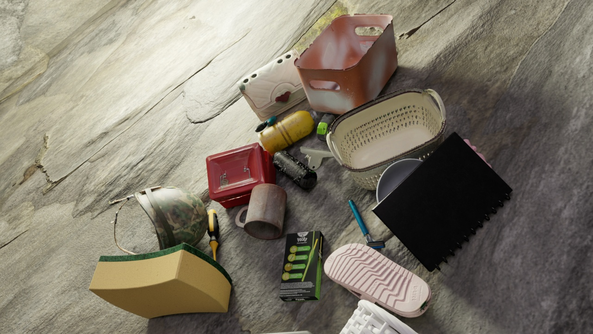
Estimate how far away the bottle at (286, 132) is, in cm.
114.7
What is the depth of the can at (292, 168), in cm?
106.8
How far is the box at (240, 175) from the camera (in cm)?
110.4
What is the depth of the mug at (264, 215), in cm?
100.7
